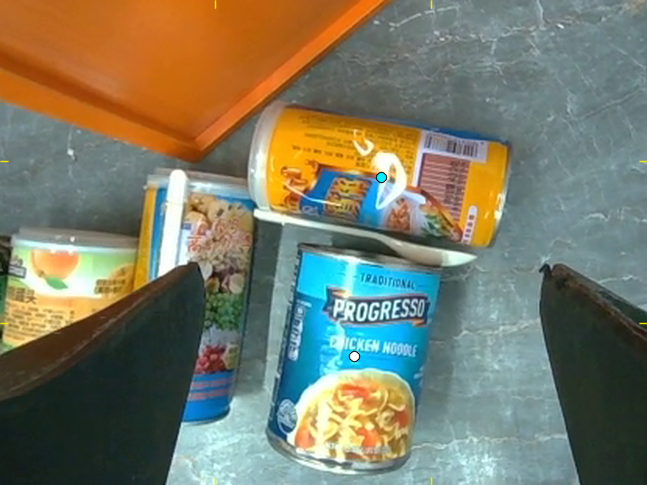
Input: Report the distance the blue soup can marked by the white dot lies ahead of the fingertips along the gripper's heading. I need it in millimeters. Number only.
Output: 60
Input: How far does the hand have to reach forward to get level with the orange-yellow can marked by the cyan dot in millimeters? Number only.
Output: 148
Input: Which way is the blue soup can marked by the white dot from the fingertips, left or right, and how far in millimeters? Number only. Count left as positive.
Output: 9
